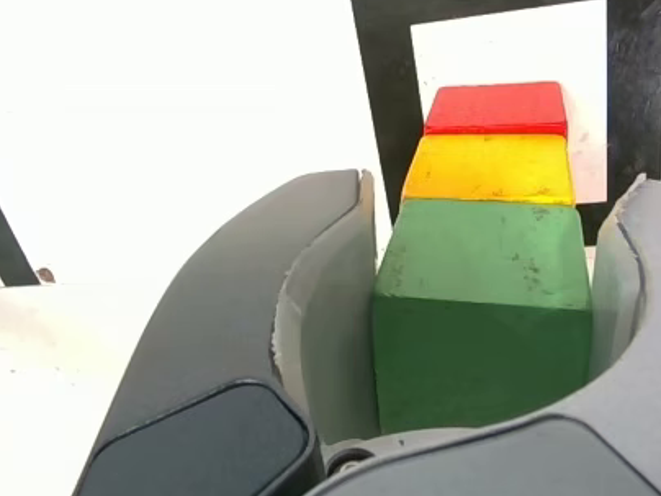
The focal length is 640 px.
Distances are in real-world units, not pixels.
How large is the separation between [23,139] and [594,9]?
0.220 m

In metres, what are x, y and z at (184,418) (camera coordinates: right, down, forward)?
(-0.016, 0.019, 0.073)

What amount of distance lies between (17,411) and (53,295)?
3.69 inches

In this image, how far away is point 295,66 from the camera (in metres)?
0.222

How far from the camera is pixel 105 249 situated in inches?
11.18

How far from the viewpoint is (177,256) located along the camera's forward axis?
0.278 m

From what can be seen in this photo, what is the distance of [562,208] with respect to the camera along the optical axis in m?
0.135

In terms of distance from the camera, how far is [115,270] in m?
0.290

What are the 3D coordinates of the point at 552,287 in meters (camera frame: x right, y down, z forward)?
(0.041, 0.007, 0.114)

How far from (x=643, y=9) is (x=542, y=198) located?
0.091 m

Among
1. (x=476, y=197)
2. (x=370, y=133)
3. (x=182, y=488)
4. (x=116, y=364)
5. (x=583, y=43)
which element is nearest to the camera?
(x=182, y=488)

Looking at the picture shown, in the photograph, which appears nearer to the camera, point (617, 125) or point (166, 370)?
point (166, 370)

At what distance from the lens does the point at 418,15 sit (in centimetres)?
20.3

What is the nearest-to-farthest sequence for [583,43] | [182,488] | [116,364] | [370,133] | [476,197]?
[182,488]
[476,197]
[583,43]
[370,133]
[116,364]

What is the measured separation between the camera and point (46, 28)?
0.775 ft

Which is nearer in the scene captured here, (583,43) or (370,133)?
(583,43)

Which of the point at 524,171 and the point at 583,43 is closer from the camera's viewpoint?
the point at 524,171

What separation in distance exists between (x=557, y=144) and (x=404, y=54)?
0.069 meters

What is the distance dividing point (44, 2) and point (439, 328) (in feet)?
0.642

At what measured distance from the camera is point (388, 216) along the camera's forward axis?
0.244 metres

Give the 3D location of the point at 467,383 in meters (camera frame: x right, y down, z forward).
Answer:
(0.026, 0.025, 0.118)

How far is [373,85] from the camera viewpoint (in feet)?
0.718

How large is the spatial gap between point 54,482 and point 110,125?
0.790ft
